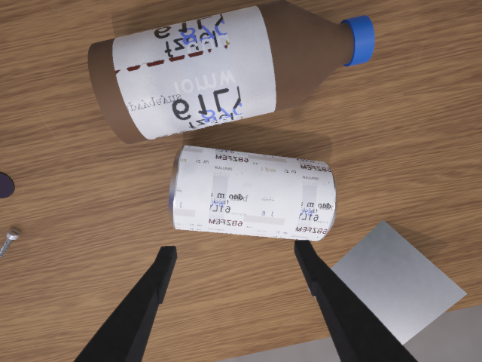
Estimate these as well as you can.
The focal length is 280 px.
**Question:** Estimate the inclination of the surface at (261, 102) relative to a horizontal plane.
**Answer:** ~45°

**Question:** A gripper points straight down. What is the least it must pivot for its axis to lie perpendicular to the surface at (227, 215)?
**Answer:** ~9°

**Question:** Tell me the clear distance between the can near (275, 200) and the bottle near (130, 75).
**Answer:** ~1.0 centimetres

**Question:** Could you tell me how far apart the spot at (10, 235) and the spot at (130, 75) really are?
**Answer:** ~20.1 centimetres

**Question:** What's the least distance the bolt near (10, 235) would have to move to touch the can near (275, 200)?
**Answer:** ~14.9 centimetres

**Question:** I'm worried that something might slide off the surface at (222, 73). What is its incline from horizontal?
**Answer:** ~3°

